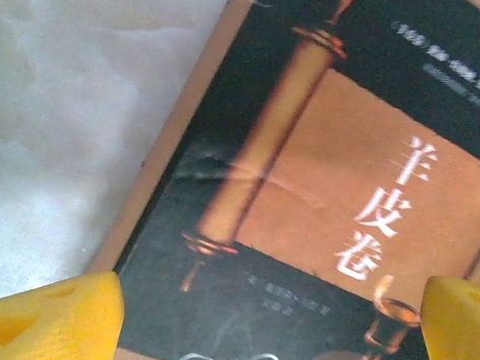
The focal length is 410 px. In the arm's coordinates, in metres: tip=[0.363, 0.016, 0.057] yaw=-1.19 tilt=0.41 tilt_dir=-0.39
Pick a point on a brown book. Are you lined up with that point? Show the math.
Brown book: pixel (358, 165)
Where the gripper would land: (244, 246)
Error right in the picture ≈ 0.035 m
Error up in the picture ≈ 0.024 m
Picture right, in the arm's axes = (cos(yaw), sin(yaw)) = (cos(-1.19), sin(-1.19)) = (0.372, -0.928)
Picture up, in the arm's axes = (-sin(yaw), cos(yaw)) = (0.928, 0.372)
Move = error right × picture right + error up × picture up = 0.035 × (0.372, -0.928) + 0.024 × (0.928, 0.372) = (0.035, -0.024) m
New position = tip + move = (0.363, 0.016) + (0.035, -0.024) = (0.398, -0.008) m
Distance to move = √(0.035² + (-0.024)²) = 0.042 m
Lined up (within 0.02 m)? 0.042 ≥ 0.02, so no
